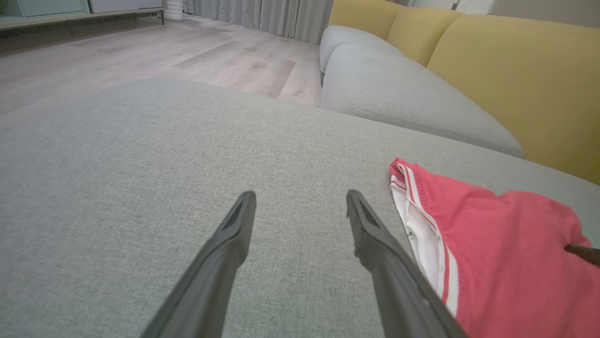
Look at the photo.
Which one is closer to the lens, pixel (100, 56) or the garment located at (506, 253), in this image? The garment located at (506, 253).
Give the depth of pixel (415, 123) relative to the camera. Looks like 58.4 centimetres.
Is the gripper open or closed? It is open.
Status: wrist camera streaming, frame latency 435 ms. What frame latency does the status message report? The reported frame latency is 435 ms.
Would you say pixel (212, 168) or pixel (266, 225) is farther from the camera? The farther one is pixel (212, 168).
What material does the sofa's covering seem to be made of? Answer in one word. Fabric
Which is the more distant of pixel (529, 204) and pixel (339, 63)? Pixel (339, 63) lies farther out.
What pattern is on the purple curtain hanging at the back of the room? The curtain at the back is grey, not purple.
